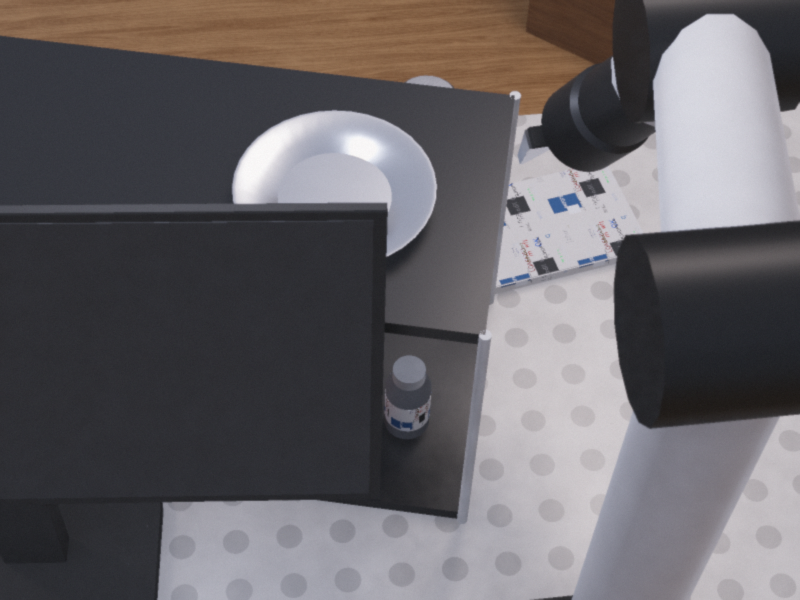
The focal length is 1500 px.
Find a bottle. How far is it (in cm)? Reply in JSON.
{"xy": [407, 398], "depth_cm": 136.4}
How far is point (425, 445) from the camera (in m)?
1.414
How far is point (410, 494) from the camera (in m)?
1.383
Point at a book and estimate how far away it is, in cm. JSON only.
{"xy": [562, 227], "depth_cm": 157.3}
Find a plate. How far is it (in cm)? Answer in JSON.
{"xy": [341, 168], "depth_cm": 122.6}
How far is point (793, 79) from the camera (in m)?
1.016
